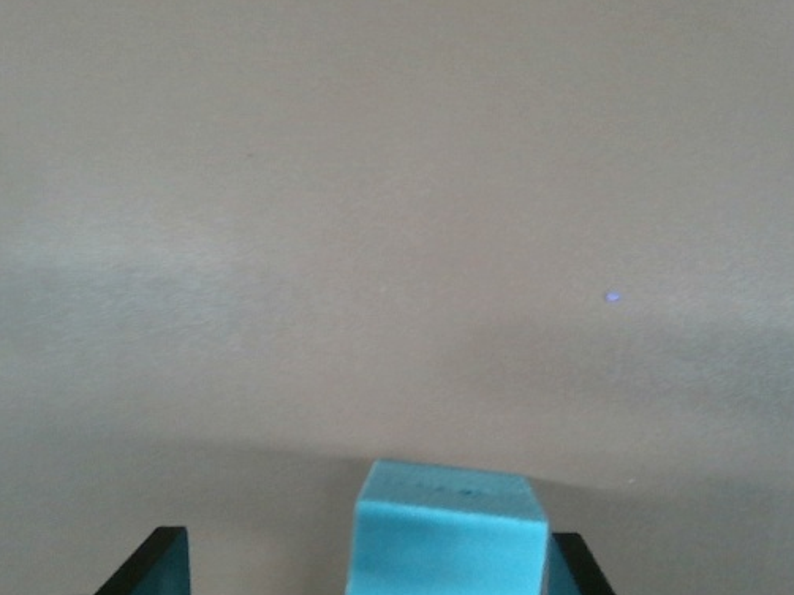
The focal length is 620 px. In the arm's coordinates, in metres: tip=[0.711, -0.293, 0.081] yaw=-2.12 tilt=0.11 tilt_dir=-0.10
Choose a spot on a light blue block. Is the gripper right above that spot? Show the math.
Light blue block: pixel (451, 541)
Going straight down, the gripper lands at: (379, 532)
Error right in the picture ~ 0.022 m
Error up in the picture ~ -0.004 m
Picture right, in the arm's axes = (cos(yaw), sin(yaw)) = (cos(-2.12), sin(-2.12)) = (-0.522, -0.853)
Picture up, in the arm's axes = (-sin(yaw), cos(yaw)) = (0.853, -0.522)
Move = error right * picture right + error up * picture up = 0.022 * (-0.522, -0.853) + (-0.004) * (0.853, -0.522) = (-0.015, -0.017) m
New position = tip + move = (0.711, -0.293) + (-0.015, -0.017) = (0.696, -0.310) m
Distance to move = sqrt((-0.015)**2 + (-0.017)**2) = 0.023 m
Lined up (within 0.02 m)? 0.023 >= 0.02, so no
